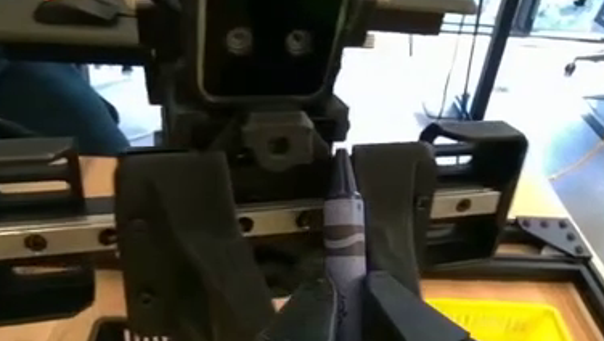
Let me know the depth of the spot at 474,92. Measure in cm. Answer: 252.4
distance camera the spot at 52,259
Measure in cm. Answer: 15.6
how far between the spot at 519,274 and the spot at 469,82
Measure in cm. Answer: 231.7
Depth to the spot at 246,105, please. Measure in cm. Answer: 17.2
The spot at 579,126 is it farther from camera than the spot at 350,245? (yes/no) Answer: yes
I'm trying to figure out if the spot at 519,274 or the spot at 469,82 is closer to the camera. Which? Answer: spot at 519,274
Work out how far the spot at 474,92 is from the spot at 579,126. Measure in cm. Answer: 60.4
